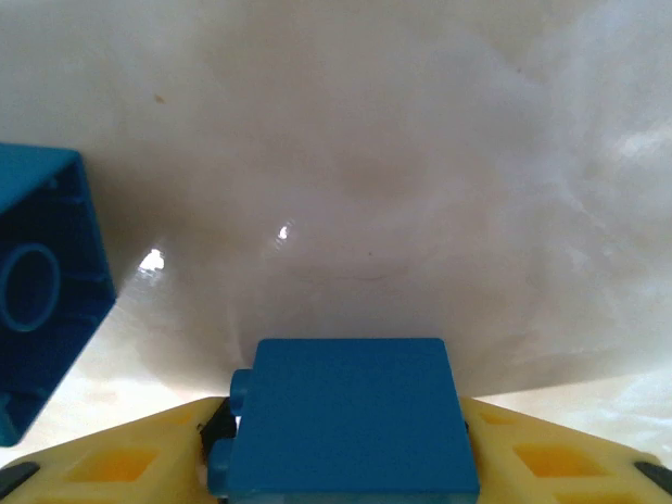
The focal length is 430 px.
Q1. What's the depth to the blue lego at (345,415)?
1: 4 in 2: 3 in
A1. 2

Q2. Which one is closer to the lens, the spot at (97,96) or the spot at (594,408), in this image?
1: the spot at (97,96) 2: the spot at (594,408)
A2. 1

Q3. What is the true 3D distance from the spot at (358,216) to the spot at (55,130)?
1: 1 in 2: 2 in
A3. 2

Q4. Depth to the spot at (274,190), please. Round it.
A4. 3 in.

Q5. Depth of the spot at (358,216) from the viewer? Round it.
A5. 3 in.

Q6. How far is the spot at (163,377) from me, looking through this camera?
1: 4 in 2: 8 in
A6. 1

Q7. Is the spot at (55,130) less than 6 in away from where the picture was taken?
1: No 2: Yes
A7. 2

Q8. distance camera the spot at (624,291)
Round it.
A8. 3 in.

